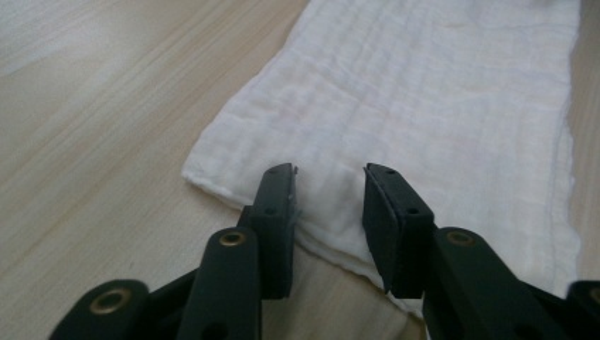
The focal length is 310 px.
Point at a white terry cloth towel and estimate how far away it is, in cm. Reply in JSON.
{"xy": [418, 87], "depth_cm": 14.9}
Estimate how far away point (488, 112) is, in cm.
14.7
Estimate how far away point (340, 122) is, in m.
0.133
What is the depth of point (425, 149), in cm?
12.3
